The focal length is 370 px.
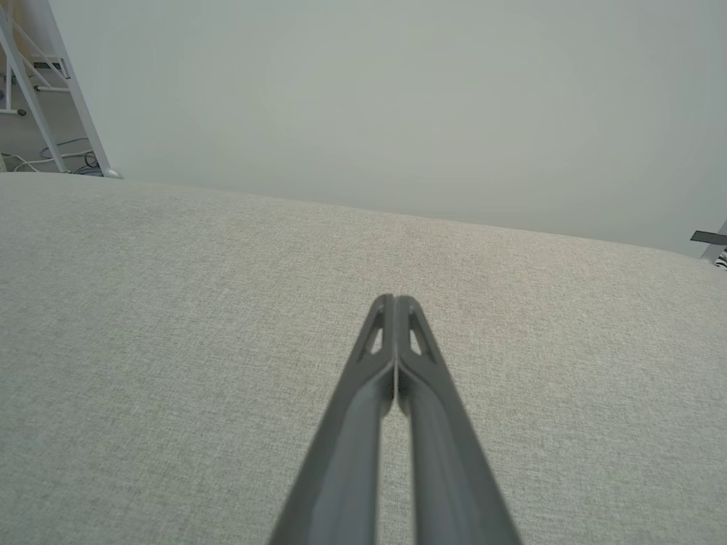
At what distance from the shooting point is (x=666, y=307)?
0.332 m

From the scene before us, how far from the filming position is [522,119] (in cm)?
55.8

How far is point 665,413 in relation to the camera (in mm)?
241

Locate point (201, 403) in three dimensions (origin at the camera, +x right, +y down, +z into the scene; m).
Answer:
(-0.102, 0.083, 0.239)

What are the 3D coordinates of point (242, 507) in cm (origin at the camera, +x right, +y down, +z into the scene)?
(-6.3, 12.3, 19.6)

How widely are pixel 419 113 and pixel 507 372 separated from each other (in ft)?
1.518

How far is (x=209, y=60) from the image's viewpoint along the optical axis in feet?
2.019

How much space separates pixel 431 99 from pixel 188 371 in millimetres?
512

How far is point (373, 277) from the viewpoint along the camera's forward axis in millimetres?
341

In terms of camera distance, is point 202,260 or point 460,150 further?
point 460,150

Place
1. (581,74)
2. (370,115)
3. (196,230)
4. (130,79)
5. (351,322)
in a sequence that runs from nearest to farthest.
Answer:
(351,322)
(196,230)
(581,74)
(370,115)
(130,79)

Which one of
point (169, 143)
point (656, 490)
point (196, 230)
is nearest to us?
point (656, 490)

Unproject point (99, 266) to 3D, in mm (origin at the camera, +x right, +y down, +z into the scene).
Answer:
(-236, -5, 341)

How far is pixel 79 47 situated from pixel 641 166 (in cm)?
97.1

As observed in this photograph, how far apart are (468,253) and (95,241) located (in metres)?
0.375

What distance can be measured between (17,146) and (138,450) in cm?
198.9

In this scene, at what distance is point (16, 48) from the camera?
3.731 feet

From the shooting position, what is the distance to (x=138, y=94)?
2.246ft

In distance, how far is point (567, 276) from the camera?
0.361 m

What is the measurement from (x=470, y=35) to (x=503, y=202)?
0.270m

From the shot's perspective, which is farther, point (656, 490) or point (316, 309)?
point (316, 309)

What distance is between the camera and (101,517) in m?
0.193

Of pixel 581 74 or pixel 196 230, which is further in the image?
pixel 581 74
